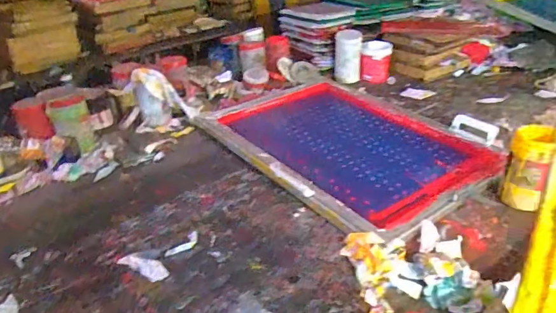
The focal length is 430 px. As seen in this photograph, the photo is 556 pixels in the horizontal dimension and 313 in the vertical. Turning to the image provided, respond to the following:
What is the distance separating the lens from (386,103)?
4.981 feet

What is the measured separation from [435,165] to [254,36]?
3.285 ft

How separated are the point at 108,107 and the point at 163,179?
416mm

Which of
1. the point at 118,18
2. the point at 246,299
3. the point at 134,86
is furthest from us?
the point at 118,18

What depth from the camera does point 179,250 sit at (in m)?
0.886

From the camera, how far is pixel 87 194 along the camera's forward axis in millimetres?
1081

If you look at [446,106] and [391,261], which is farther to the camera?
[446,106]

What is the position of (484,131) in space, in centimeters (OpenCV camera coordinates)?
(57.0, -6.9, 118.5)

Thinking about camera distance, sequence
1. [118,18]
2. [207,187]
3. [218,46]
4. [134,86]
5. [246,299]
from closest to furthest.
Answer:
1. [246,299]
2. [207,187]
3. [134,86]
4. [218,46]
5. [118,18]

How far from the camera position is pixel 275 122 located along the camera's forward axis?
4.411 ft

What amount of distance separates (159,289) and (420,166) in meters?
0.718

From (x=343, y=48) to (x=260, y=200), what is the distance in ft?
3.008

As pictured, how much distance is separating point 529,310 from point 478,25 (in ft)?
7.016

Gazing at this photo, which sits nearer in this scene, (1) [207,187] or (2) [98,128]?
(1) [207,187]

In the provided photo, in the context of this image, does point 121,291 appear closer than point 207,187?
Yes

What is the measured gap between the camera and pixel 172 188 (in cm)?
109.1

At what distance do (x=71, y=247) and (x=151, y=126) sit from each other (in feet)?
1.825

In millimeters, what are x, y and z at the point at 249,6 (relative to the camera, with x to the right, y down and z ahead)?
(-175, -912, 2602)

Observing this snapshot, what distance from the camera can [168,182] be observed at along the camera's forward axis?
3.658 feet

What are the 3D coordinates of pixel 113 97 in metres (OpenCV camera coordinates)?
(-0.547, -0.196, 1.429)

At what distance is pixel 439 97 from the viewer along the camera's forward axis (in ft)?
5.094

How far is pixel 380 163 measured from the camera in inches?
44.48

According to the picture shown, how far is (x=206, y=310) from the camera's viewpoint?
748 mm
